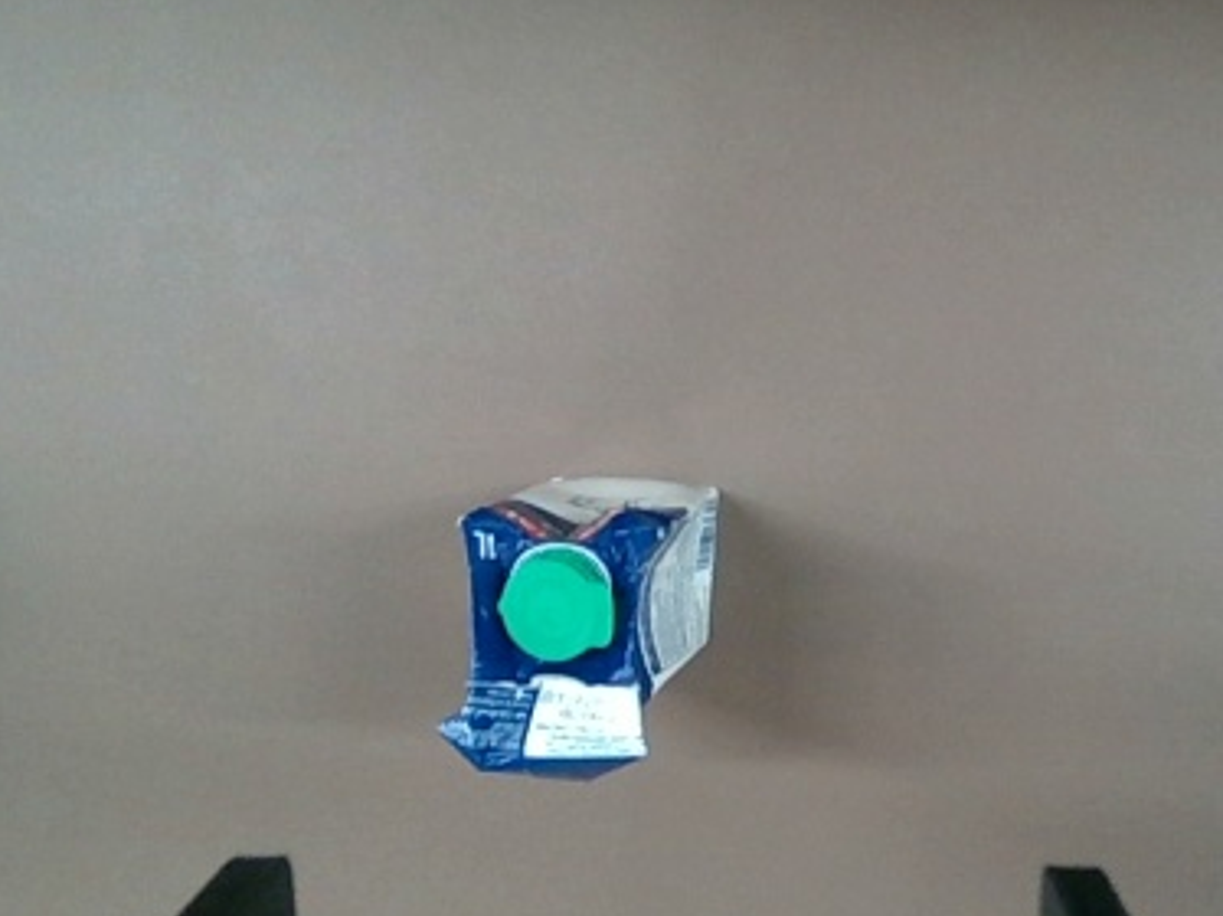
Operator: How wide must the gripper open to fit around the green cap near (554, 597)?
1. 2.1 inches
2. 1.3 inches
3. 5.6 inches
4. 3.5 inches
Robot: 2
